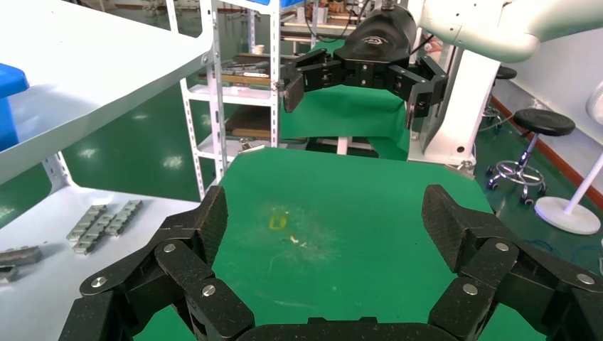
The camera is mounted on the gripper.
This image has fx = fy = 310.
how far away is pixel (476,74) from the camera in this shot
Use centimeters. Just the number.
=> 144.3
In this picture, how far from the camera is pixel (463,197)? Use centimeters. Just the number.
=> 64.4
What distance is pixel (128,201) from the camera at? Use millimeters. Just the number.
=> 722
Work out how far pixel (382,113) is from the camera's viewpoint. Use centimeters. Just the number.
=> 122.6
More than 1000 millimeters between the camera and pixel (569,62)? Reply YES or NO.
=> YES
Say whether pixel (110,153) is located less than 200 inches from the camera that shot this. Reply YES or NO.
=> YES
